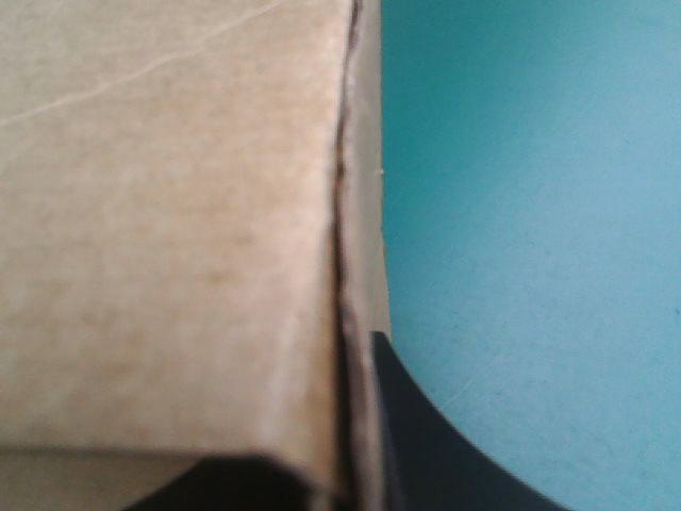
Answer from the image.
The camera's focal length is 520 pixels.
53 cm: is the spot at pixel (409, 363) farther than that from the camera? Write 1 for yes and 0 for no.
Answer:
0
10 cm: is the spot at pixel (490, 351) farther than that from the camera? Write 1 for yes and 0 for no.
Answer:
1
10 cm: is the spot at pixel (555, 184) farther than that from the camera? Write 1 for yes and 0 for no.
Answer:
1
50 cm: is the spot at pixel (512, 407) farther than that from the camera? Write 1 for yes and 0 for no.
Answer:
0
